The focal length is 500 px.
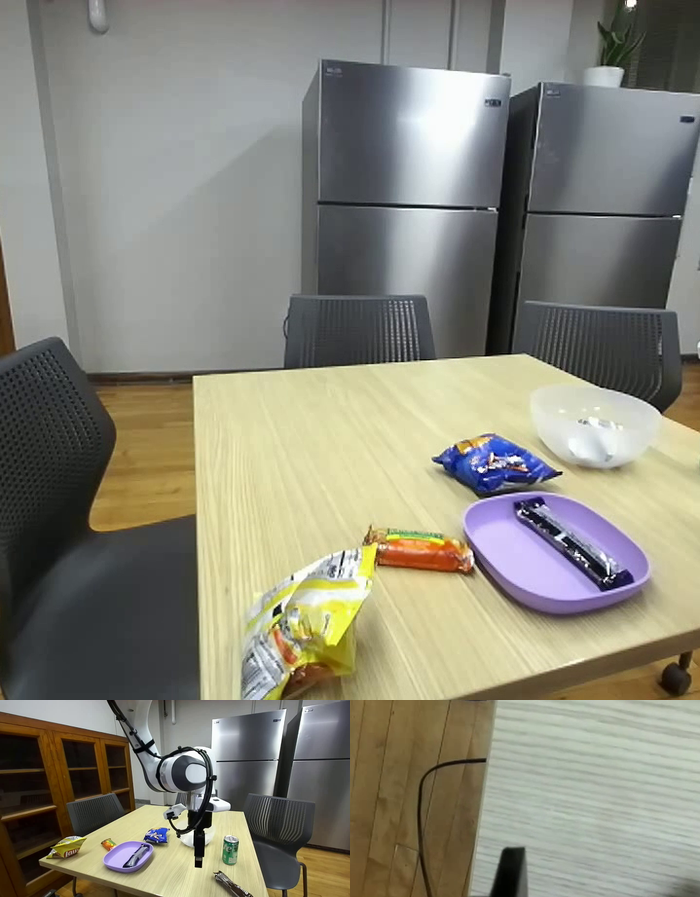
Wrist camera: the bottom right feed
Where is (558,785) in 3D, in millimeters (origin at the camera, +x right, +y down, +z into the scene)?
(17, -7, 250)

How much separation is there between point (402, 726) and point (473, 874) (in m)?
0.839

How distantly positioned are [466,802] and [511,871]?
94.7cm

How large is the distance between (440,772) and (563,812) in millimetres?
845

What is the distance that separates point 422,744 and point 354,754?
16.0cm

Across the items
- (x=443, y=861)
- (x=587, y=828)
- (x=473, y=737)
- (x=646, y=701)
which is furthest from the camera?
(x=443, y=861)

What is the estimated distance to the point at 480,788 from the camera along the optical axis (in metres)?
1.061

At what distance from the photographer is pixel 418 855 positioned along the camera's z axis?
114.6 centimetres

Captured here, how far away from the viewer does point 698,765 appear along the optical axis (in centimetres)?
23.1

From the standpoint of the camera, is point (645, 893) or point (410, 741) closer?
point (645, 893)

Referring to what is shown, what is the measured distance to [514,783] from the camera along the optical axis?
10.05 inches

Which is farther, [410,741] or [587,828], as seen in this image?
[410,741]

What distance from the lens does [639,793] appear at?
242 millimetres

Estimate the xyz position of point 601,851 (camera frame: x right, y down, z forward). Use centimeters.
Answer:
(4.0, 2.7, 25.5)

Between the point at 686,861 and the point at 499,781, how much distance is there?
10.3 centimetres

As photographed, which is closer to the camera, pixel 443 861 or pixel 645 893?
pixel 645 893

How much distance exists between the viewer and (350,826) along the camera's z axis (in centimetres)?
116.7

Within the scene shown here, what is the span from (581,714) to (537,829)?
0.064 metres

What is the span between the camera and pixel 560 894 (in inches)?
10.57

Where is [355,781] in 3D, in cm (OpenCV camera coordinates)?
(-37.0, -3.6, 113.0)

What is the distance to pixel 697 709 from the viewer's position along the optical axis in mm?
224

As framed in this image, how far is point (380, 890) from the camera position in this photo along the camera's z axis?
1200 mm

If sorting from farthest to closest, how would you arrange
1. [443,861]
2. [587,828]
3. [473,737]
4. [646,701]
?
[443,861], [473,737], [587,828], [646,701]
